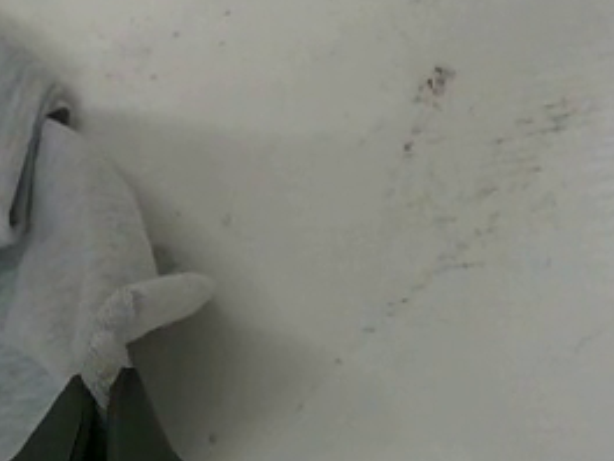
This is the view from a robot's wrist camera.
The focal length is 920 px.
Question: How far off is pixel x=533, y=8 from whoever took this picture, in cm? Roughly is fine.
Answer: It's 24 cm away.

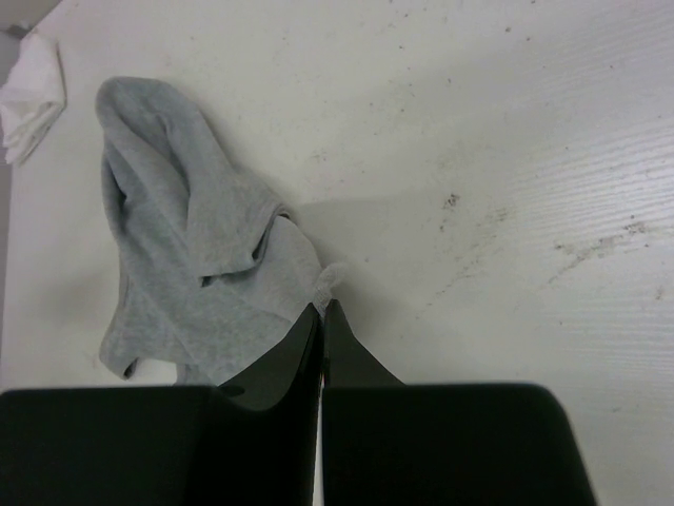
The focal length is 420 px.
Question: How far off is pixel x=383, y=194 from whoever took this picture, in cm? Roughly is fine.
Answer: It's 29 cm away.

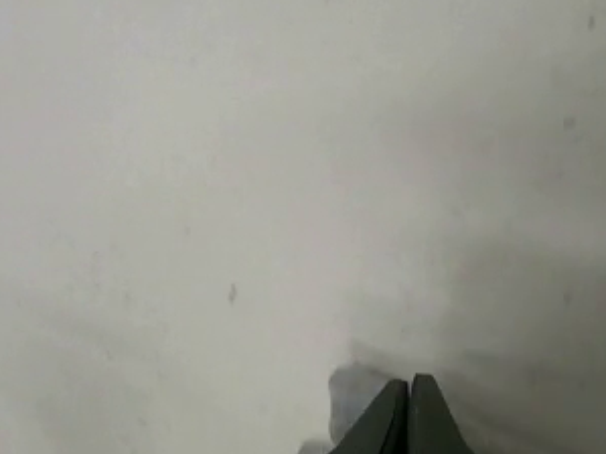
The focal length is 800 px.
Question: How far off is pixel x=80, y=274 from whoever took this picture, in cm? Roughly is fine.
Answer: It's 28 cm away.

